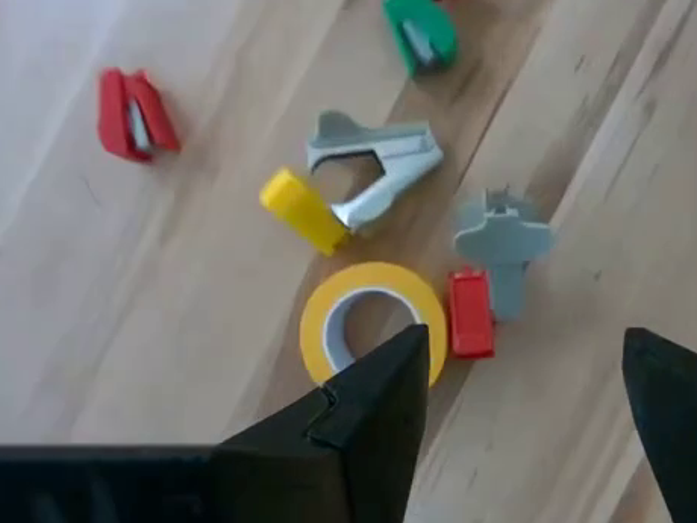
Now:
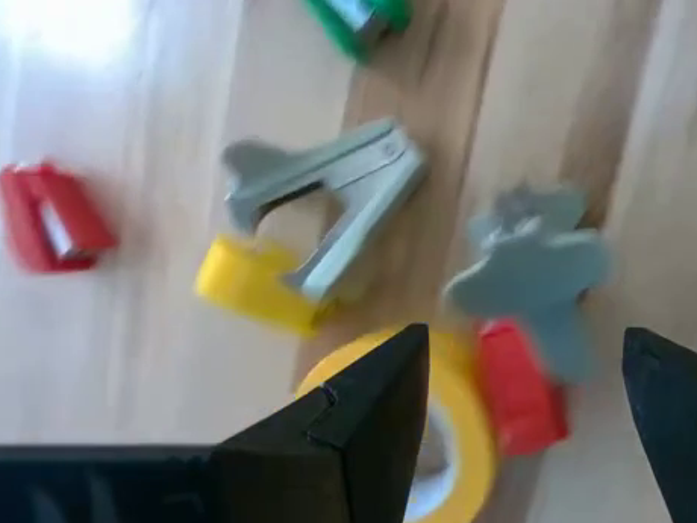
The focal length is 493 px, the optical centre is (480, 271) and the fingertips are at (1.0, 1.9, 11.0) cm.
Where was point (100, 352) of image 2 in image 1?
[137, 229]
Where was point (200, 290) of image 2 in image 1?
[264, 202]
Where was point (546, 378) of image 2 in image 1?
[492, 313]
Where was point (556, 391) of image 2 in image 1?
[494, 325]
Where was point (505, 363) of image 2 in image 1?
[466, 300]
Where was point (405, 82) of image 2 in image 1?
[440, 103]
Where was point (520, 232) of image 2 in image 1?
[507, 214]
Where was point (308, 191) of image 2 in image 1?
[362, 155]
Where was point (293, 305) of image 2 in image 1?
[329, 229]
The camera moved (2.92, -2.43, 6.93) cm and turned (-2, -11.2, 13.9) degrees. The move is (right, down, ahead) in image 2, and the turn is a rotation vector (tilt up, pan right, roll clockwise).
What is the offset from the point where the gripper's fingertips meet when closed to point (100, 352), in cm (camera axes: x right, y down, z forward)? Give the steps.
Match in image 1: (137, 229)
Lens distortion: small
Corrected for the turn = (137, 229) rotated by (2, 11.2, -13.9) degrees = (261, 281)
Parallax in x = 261 - 100 = 161 px
Pixels from centre = 261 - 480 = -219 px
Depth = (focal length * move right - pixels from centre * move ahead) / parallax = (493 * 2.92 - (-219) * 6.93) / 161 = (1439.56 - (-1517.67)) / 161 = 2957.23 / 161 = 18.4 cm
Right of the camera ~ -14.4 cm
Down from the camera ~ 3.1 cm
From the fingertips = (right, down, depth) - fingertips = (-14.4, 3.1, 18.4) - (1.0, 1.9, 11.0) = (-15.4, 1.2, 7.4) cm
Would closing now pinch that exact spot? no
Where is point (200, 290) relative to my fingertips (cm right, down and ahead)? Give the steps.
Match in image 1: (264, 202)
Lens distortion: small
Corrected for the turn = (264, 202) rotated by (2, 11.2, -13.9) degrees = (358, 229)
Parallax in x = 358 - 200 = 158 px
Pixels from centre = 358 - 480 = -122 px
Depth = (focal length * move right - pixels from centre * move ahead) / parallax = (493 * 2.92 - (-122) * 6.93) / 158 = (1439.56 - (-845.46)) / 158 = 2285.02 / 158 = 14.5 cm
Right of the camera = (x - centre x) * depth / focal length = (200 - 480) * 14.5 / 493 = -8.2 cm
Down from the camera = (y - centre y) * depth / focal length = (290 - 271) * 14.5 / 493 = 0.6 cm
From the fingertips = (right, down, depth) - fingertips = (-8.2, 0.6, 14.5) - (1.0, 1.9, 11.0) = (-9.2, -1.3, 3.5) cm
Would closing now pinch that exact spot? no
